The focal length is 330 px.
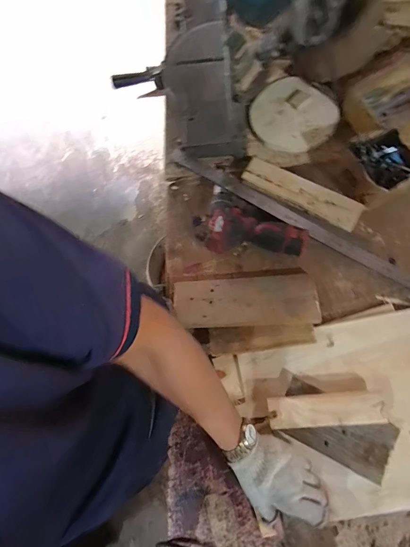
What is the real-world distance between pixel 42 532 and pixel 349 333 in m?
0.507

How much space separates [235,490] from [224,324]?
0.273m

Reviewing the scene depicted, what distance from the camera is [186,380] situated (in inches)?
14.73

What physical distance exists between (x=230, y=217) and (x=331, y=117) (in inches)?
12.33

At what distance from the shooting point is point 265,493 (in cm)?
45.1

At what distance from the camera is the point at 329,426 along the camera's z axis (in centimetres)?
51.0

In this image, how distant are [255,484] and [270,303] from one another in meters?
0.278

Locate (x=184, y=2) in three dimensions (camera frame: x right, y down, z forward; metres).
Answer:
(-0.049, -0.643, 0.774)

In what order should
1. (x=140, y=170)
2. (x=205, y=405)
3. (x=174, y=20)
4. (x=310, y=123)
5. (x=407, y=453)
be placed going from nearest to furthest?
1. (x=205, y=405)
2. (x=407, y=453)
3. (x=310, y=123)
4. (x=174, y=20)
5. (x=140, y=170)

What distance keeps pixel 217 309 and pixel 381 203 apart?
38.6cm

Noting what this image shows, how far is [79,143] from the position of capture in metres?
1.635

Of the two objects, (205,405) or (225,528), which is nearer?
(205,405)

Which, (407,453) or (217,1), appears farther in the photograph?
(217,1)

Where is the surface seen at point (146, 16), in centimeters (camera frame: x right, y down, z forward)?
(-33.7, -147.3, 187.2)

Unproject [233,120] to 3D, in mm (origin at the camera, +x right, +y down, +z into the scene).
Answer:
(56, -304, 650)

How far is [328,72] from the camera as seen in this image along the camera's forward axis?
655 millimetres

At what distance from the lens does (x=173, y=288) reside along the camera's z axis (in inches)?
25.38

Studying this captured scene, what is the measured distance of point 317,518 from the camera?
0.433 m

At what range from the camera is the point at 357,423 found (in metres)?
0.508

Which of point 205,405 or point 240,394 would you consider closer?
point 205,405

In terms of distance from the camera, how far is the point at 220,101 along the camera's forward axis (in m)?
0.663

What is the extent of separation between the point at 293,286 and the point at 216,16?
23.70 inches

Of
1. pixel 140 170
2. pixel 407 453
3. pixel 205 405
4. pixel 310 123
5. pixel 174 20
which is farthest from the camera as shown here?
pixel 140 170
